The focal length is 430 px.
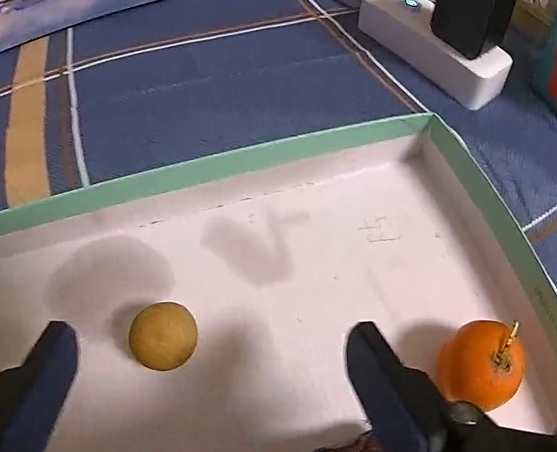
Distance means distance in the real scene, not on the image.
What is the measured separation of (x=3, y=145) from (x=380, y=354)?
0.240m

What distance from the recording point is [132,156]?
21.4 cm

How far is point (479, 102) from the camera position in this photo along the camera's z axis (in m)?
0.252

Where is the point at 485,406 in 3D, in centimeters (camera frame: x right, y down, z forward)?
(7.7, 6.4, 13.3)

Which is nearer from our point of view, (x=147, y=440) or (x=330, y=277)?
(x=147, y=440)

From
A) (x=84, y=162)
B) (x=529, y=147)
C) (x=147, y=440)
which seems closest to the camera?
(x=147, y=440)

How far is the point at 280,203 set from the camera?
20.3 centimetres

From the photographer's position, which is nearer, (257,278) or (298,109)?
(257,278)

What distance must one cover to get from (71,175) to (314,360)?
0.151m

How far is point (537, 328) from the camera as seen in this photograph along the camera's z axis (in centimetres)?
15.9

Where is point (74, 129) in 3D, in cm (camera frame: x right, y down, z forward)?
(-11.7, -5.7, 22.4)

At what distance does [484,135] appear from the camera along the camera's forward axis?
24.1 cm

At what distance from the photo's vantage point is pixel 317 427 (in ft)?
0.485

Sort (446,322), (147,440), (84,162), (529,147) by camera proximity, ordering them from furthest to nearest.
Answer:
(529,147), (84,162), (446,322), (147,440)

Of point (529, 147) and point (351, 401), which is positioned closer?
point (351, 401)

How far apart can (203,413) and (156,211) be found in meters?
0.093

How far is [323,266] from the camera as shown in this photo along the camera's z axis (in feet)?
0.610

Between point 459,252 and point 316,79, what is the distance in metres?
0.139

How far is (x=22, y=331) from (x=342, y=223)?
0.154 meters

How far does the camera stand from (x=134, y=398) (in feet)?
0.490

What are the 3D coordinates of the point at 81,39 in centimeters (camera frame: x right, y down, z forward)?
(-15.1, -14.8, 28.7)

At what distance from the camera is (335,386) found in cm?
15.7

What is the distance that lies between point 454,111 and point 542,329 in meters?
0.150
